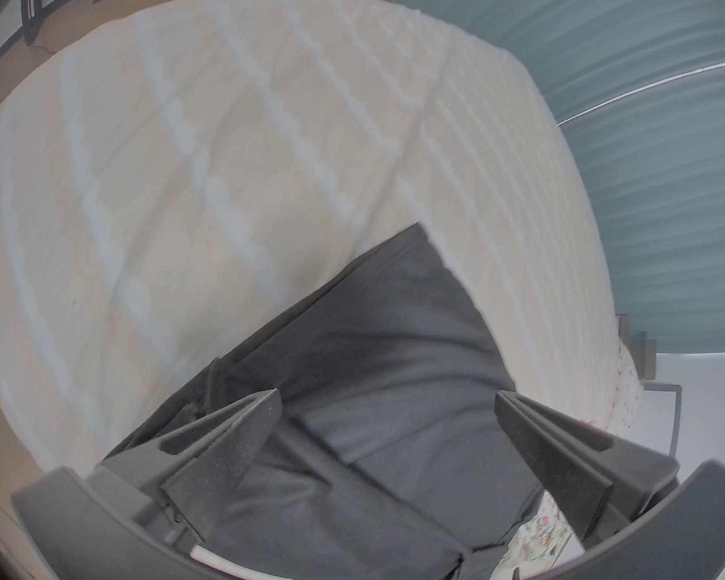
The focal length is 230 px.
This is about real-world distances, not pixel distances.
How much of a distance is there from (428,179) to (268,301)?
0.189 m

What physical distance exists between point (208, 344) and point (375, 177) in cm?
17.7

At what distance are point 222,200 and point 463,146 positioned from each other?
0.283 metres

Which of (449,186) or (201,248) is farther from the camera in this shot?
(449,186)

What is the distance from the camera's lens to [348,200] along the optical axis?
17.7 cm

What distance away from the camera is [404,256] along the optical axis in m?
0.180

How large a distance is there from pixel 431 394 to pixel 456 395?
35 mm

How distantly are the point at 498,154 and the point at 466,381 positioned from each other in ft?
1.109

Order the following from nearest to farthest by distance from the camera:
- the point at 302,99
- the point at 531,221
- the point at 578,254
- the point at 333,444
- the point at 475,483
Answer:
1. the point at 333,444
2. the point at 302,99
3. the point at 475,483
4. the point at 531,221
5. the point at 578,254

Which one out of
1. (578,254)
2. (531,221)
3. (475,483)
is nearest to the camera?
(475,483)

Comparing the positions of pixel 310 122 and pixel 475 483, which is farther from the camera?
pixel 475 483

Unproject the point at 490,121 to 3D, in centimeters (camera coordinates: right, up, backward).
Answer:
(21.5, 29.1, -31.0)

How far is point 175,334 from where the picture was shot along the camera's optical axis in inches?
4.69

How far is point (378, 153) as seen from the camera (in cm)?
19.4

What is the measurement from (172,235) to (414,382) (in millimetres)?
201

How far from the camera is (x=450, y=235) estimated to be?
225 mm

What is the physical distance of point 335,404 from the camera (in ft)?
0.486

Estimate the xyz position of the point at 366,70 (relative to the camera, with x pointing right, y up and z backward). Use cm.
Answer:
(-0.2, 24.3, -20.0)

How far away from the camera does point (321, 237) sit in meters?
0.165

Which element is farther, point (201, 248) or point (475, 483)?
point (475, 483)

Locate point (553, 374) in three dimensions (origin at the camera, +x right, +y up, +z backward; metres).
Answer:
(0.346, -0.159, -0.334)

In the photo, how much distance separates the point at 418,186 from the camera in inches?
8.33

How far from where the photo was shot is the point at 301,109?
0.165m
